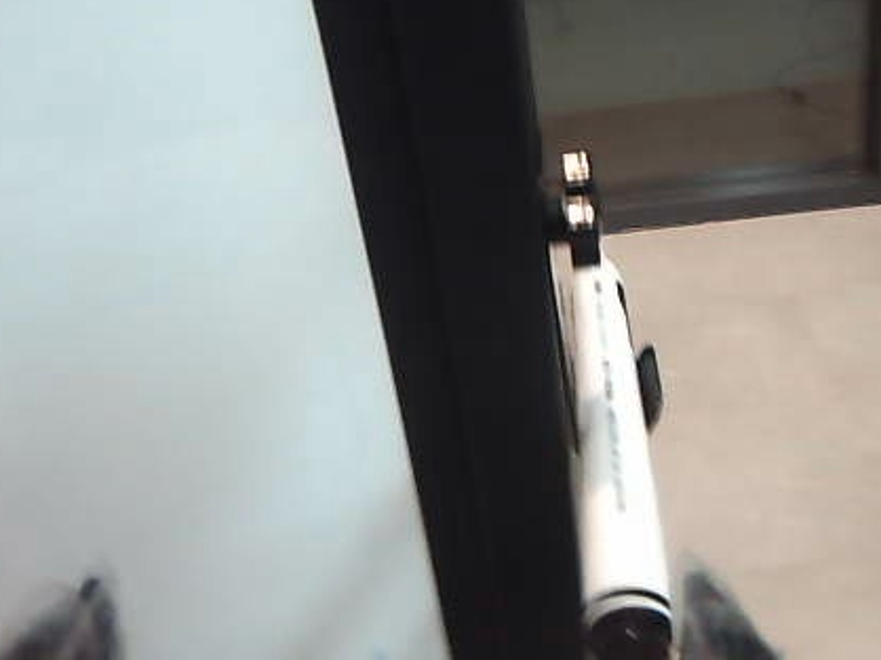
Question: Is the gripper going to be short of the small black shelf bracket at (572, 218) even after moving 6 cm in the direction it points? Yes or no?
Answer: yes

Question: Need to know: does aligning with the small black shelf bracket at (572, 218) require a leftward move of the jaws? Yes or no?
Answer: no

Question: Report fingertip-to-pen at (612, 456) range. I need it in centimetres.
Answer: 10.2 cm

